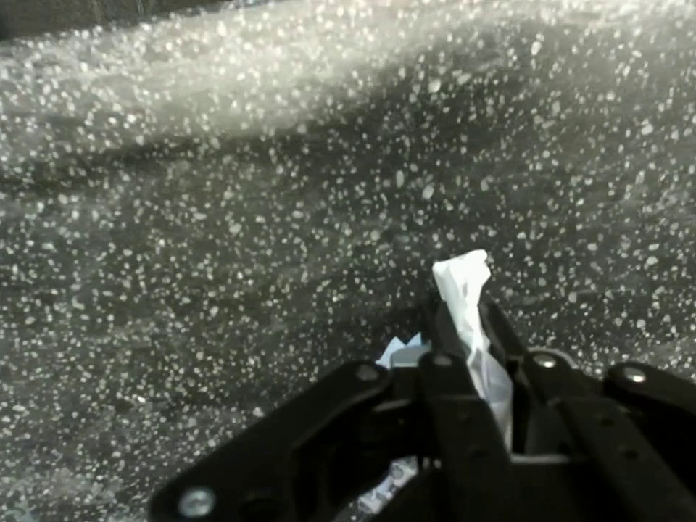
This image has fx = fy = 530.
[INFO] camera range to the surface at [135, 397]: 20.0 cm
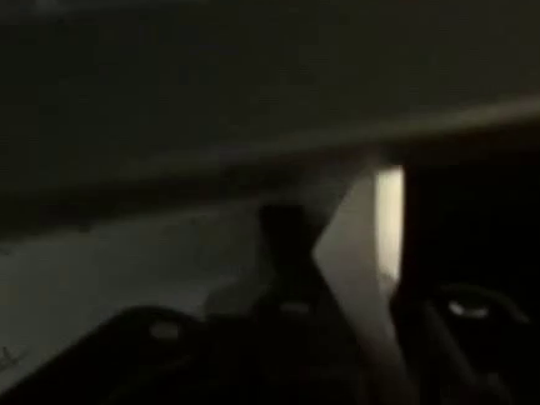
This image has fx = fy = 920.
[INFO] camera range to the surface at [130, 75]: 8.6 cm
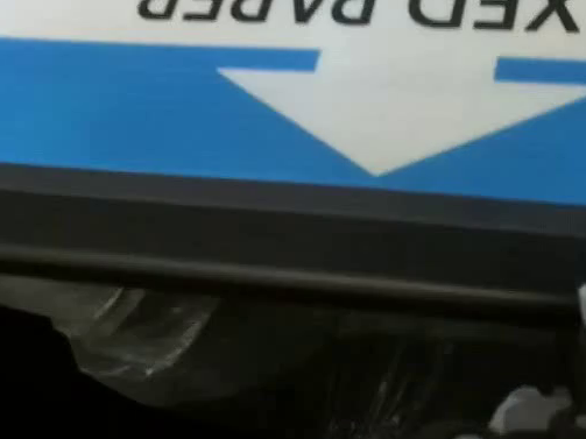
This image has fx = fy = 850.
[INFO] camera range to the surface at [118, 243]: 21.4 cm
